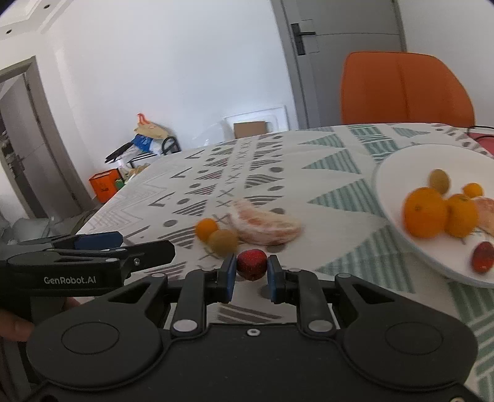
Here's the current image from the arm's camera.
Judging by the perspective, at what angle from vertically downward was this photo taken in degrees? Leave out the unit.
57
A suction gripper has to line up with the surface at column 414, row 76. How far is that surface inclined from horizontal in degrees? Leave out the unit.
66
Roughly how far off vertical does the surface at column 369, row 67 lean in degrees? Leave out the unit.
33
